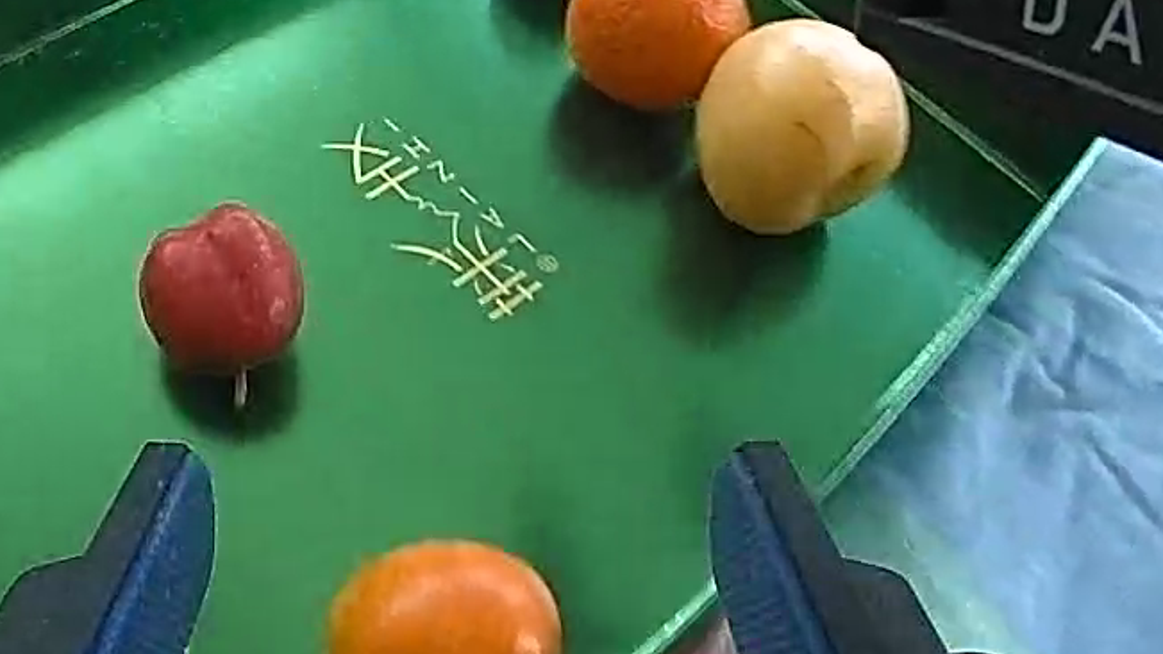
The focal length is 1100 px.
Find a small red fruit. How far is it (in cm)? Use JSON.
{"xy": [218, 288], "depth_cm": 20.5}
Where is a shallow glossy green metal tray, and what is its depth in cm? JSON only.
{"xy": [88, 124], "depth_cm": 26.2}
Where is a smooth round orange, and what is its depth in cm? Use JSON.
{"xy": [442, 651], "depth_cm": 15.9}
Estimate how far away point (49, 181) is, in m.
0.25
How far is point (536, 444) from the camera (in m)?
0.22
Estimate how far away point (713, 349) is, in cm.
23.9
